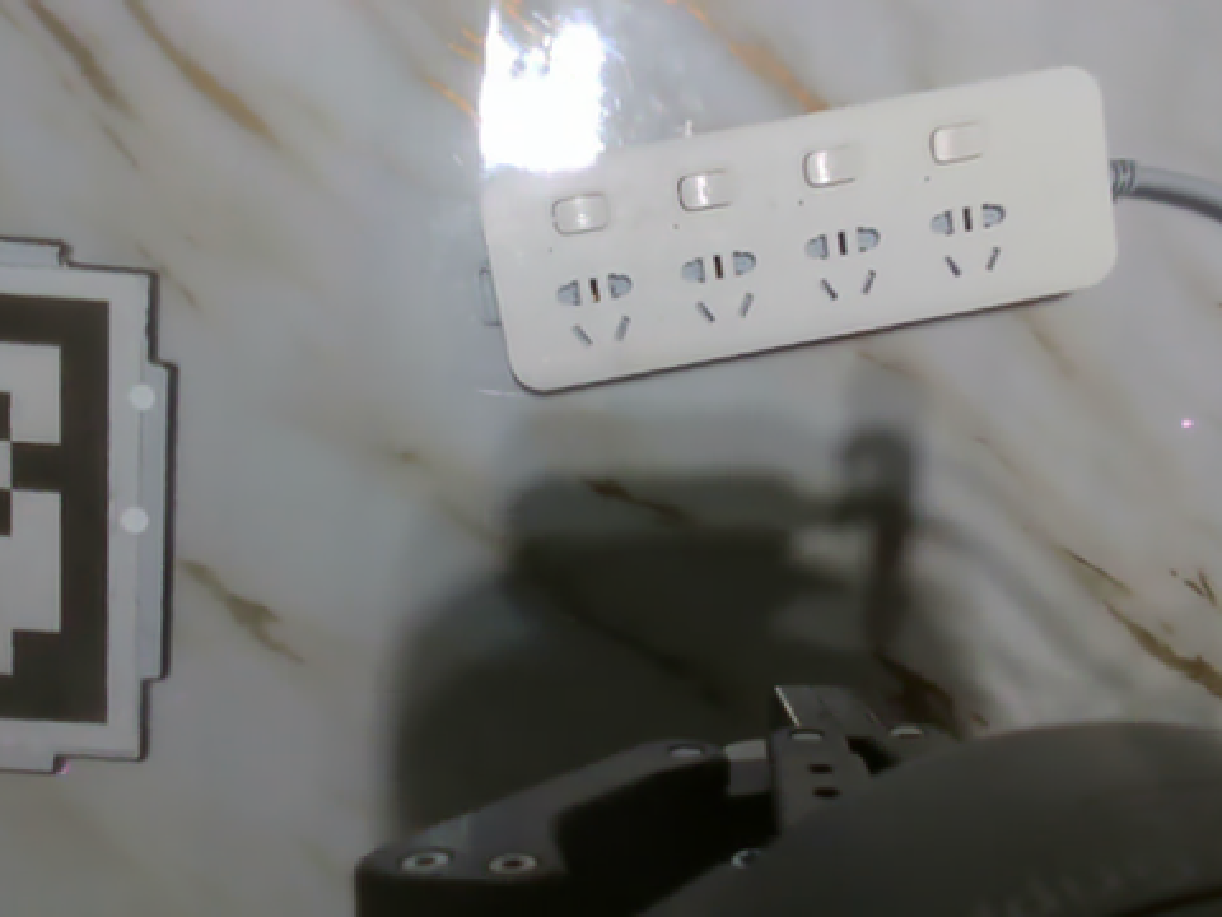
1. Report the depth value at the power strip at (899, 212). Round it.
roughly 38 cm
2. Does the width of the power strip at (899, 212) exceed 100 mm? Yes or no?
no
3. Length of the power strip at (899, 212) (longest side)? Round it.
roughly 21 cm
